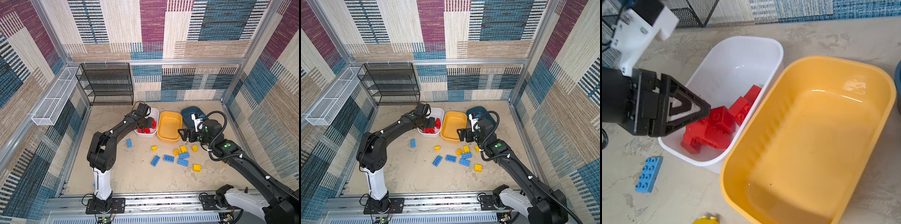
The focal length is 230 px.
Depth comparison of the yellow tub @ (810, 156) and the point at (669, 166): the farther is the point at (669, 166).
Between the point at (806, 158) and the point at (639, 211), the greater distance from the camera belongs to the point at (639, 211).
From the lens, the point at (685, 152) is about 0.402m away.
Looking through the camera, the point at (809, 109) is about 0.382m away.
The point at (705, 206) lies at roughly 0.358m from the camera.
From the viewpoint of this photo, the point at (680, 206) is 0.376m away.
